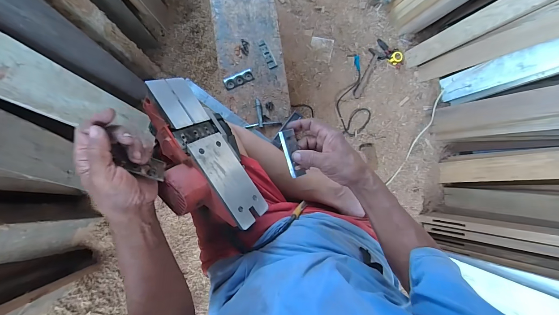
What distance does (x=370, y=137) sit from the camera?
132.2cm

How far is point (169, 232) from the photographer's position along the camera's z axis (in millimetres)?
960

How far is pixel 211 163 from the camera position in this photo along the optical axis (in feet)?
1.37

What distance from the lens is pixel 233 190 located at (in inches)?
16.88

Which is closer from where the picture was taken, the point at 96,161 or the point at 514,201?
the point at 96,161

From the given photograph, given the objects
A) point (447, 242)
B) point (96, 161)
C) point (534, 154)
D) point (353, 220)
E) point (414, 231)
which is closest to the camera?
point (96, 161)

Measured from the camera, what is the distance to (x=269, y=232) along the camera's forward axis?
0.51m

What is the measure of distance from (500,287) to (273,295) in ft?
3.67

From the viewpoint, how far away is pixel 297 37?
1383 millimetres

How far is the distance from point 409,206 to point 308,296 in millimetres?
1166

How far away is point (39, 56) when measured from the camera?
617 mm

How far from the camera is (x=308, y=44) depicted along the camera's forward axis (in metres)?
1.38

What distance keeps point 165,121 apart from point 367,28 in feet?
4.35

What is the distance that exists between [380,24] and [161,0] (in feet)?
3.62

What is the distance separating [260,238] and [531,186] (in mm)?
1140

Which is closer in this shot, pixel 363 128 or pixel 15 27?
pixel 15 27

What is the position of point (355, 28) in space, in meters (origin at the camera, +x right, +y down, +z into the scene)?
(0.409, -0.689, 1.367)

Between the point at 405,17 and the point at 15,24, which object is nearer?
the point at 15,24

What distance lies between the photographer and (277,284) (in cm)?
37.7

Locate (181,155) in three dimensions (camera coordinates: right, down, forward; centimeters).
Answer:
(-15.6, -0.3, 40.6)

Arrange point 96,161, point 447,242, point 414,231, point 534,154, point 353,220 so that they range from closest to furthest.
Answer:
point 96,161 < point 414,231 < point 353,220 < point 534,154 < point 447,242

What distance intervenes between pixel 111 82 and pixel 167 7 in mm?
538

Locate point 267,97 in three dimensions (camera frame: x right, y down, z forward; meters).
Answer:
(-0.031, -0.160, 0.676)
